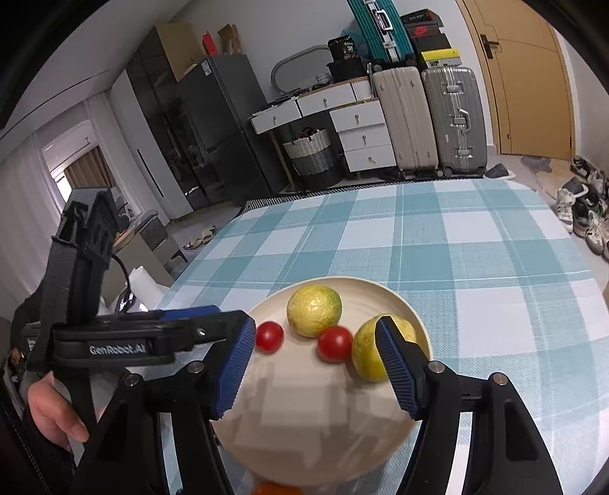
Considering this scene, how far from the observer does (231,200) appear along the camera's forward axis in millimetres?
3103

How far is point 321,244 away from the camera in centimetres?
38.3

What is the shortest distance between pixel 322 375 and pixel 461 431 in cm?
14.0

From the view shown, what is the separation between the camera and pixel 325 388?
0.194 m

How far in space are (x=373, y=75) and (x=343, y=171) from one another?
3.376 ft

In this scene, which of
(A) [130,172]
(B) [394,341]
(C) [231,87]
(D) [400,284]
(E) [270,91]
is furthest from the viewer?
(A) [130,172]

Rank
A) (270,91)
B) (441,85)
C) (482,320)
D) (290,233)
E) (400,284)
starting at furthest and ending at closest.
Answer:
(270,91), (441,85), (290,233), (400,284), (482,320)

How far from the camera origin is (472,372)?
15.4 cm

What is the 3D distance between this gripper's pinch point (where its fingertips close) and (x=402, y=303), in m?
0.113

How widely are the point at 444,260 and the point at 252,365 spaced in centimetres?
26.2

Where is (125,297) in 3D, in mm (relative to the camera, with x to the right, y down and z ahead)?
(-842, 149, 777)

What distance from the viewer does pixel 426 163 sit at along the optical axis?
1629 millimetres

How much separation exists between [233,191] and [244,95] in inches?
48.02

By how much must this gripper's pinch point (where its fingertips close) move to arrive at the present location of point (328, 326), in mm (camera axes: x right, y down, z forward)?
(11, 23, 85)

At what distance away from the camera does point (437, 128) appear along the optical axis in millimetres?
1391

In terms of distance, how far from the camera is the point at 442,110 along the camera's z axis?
1.265 meters

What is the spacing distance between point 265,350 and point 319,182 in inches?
83.02

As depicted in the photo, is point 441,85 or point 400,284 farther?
point 441,85

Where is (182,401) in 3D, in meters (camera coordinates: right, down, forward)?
(-0.043, 0.045, 0.057)

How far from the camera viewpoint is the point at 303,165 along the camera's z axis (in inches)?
81.65

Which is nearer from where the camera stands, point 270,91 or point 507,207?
point 507,207

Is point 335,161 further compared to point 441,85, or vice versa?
point 335,161

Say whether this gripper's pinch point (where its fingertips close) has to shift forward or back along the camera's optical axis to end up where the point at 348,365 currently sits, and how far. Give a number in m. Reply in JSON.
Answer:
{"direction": "forward", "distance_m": 0.077}

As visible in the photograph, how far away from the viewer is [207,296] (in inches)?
14.96

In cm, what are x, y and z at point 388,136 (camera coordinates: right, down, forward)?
(58.4, -101.7, 160.6)

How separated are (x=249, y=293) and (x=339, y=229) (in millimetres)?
185

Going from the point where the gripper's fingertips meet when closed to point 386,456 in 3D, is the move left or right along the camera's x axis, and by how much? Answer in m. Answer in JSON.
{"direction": "right", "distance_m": 0.051}
